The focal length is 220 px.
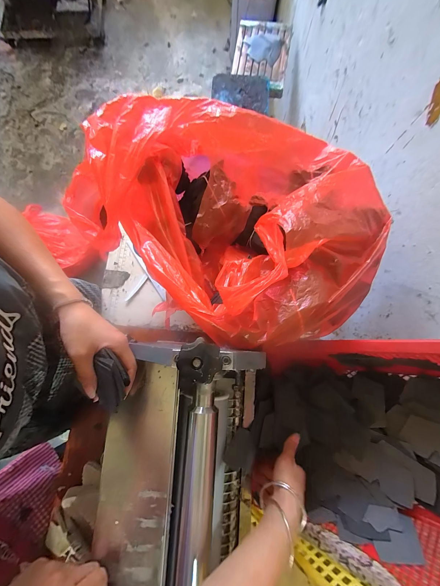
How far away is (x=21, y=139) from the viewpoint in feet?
5.422

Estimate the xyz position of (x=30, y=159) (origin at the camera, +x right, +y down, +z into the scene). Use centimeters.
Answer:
(-135.8, -95.9, 165.3)

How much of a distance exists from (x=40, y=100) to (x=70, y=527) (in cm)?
266.5

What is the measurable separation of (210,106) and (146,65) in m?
2.285

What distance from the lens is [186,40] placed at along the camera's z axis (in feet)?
6.484

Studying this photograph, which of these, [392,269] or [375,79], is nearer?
[392,269]

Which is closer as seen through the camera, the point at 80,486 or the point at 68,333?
the point at 68,333

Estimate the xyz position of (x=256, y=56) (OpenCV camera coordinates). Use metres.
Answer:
(0.184, -1.184, 1.144)

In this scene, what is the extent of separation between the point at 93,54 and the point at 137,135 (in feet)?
8.028

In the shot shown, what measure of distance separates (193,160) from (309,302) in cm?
38.1

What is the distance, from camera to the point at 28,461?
58.8 cm

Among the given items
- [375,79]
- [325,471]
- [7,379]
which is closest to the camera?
[7,379]

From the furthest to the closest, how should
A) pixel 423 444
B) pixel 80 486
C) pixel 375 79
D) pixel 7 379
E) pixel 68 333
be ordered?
pixel 375 79 > pixel 80 486 > pixel 423 444 > pixel 68 333 > pixel 7 379

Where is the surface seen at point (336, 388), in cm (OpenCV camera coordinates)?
(22.4, 18.4, 42.3)

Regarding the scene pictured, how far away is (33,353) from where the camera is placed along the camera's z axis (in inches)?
10.21

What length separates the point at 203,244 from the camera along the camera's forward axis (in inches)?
15.87

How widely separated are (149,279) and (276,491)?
0.484 m

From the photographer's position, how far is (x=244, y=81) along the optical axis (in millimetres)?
1045

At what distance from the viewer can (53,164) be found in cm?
162.9

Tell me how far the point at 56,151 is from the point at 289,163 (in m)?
1.928

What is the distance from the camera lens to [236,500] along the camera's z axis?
1.096 feet

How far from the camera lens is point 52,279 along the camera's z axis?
0.299 m
